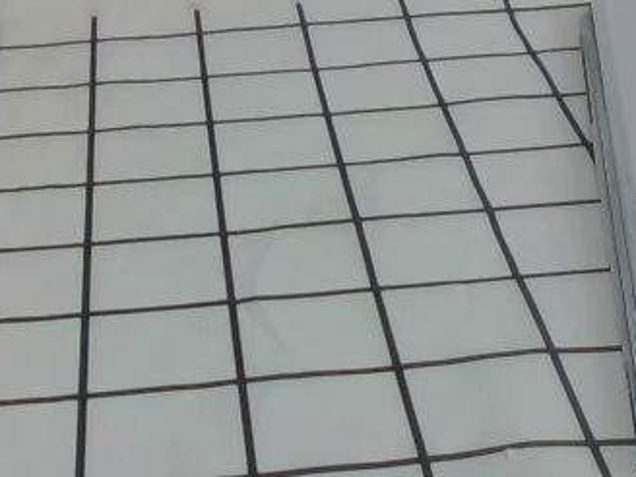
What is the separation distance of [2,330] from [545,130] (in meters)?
0.239

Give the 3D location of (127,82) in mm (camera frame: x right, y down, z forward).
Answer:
(-87, -71, 539)

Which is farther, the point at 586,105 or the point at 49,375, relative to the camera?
the point at 586,105

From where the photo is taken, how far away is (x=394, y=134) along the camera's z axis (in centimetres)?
49.9

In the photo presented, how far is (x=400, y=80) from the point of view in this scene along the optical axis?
1.762 ft

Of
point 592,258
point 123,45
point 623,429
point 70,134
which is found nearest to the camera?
point 623,429

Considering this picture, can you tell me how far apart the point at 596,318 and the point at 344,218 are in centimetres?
10.4

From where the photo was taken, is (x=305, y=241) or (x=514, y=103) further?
(x=514, y=103)

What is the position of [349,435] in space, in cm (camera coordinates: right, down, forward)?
(1.0, 6.0, 35.3)

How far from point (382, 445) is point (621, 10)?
298 millimetres

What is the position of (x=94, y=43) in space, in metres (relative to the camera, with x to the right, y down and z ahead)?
(-0.108, -0.093, 0.572)

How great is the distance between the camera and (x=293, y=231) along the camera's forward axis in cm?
44.2

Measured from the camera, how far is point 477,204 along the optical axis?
1.493ft

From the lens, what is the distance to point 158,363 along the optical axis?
0.382m

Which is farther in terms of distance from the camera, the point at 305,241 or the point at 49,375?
the point at 305,241

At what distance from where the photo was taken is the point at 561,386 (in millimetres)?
370

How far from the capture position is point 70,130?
506 mm

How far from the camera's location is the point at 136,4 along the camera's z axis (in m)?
0.593

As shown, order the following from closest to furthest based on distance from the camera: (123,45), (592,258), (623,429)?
(623,429) → (592,258) → (123,45)

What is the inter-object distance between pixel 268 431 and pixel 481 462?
6.5 centimetres

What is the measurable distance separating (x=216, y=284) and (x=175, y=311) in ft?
0.067

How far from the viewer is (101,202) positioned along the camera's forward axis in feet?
1.508

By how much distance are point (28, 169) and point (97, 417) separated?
15.5 cm
